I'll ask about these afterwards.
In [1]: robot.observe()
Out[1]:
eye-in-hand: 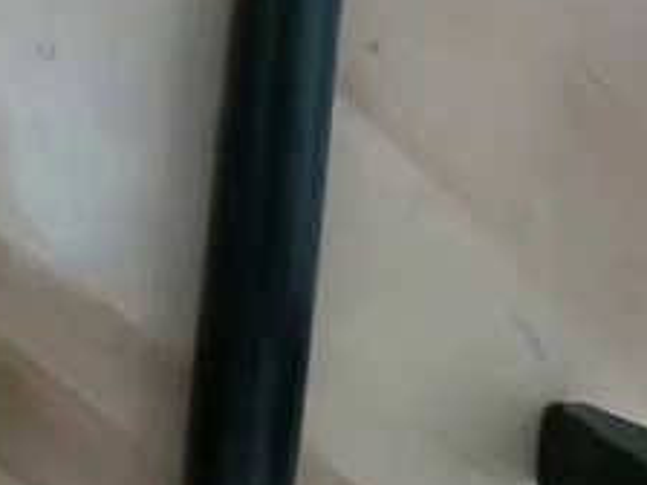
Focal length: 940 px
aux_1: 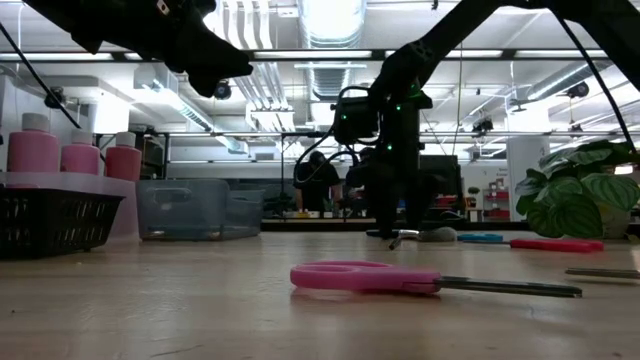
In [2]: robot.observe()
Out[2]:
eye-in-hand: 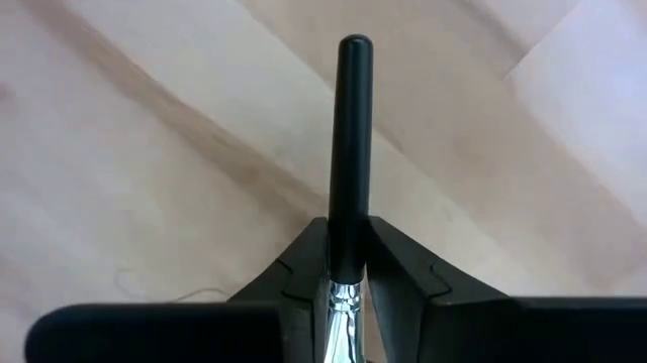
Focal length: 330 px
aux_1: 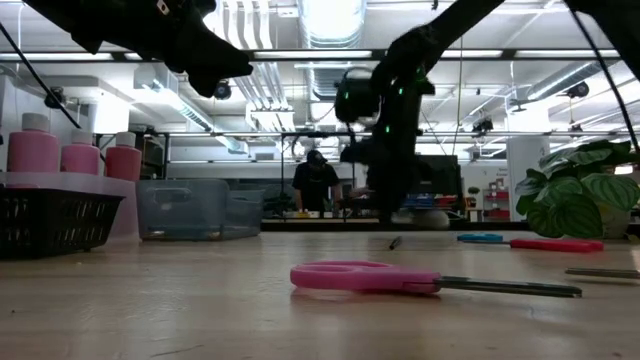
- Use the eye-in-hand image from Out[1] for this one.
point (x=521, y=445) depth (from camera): 11.9 centimetres
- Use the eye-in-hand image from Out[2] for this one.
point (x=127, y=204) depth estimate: 14.5 centimetres
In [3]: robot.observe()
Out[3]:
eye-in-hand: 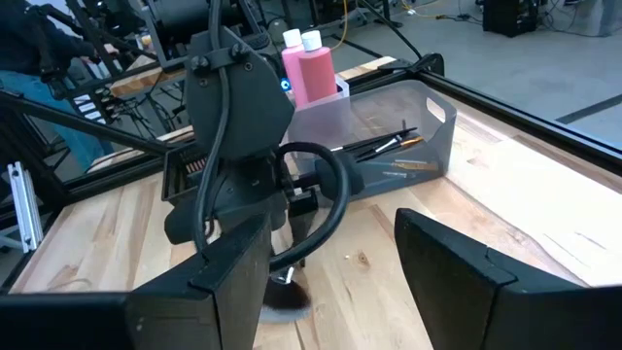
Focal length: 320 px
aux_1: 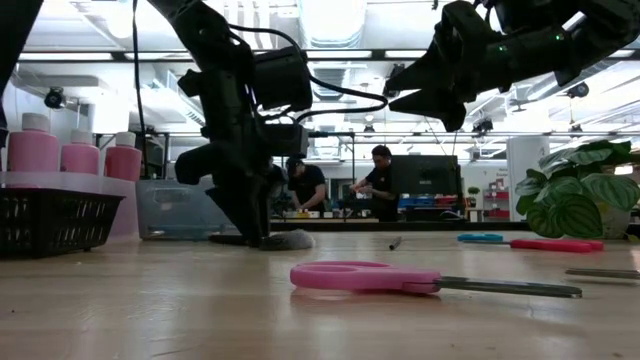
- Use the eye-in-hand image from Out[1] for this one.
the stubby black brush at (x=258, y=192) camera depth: 9.9 centimetres
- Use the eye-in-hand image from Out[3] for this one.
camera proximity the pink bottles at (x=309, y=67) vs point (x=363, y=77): the pink bottles at (x=309, y=67)
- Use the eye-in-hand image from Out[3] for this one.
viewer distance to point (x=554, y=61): 228.5 centimetres
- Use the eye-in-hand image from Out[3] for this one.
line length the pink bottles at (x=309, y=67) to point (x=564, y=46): 293.7 centimetres
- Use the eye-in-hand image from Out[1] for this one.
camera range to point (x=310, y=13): 9.6 centimetres
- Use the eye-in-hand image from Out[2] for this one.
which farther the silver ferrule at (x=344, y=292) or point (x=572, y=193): point (x=572, y=193)
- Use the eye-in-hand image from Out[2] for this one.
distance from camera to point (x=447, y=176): 13.6 centimetres
